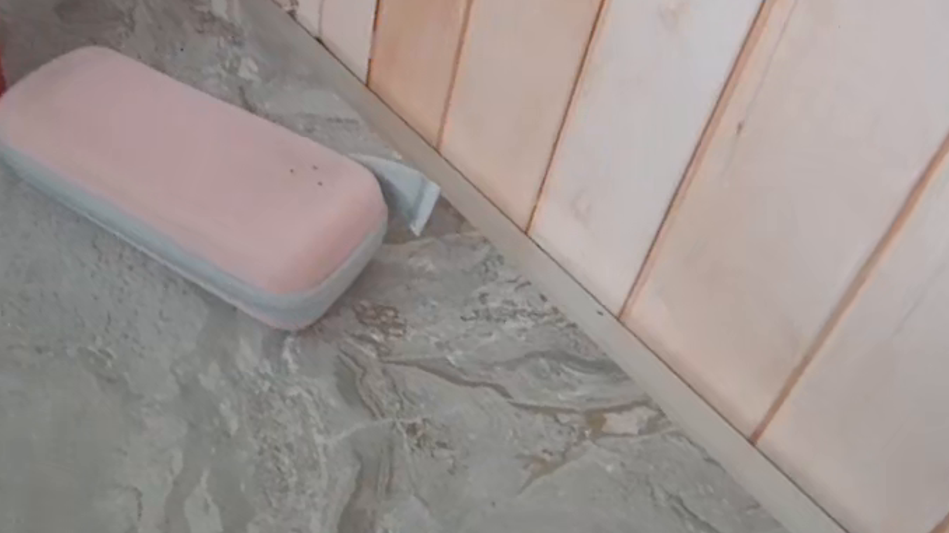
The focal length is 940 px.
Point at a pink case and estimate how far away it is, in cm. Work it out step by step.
Position in the image: (231, 196)
Opposite edges: (145, 249), (229, 105)
Apparent span = √((229 - 145)² + (249 - 105)²) = 167 px
True span ≈ 7.0 cm
Distance from the camera = focal length × true span / apparent span = 940 × 7.0 / 167 = 39.4 cm
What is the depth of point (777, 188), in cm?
35.5
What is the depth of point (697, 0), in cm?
35.6
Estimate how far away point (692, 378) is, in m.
0.416
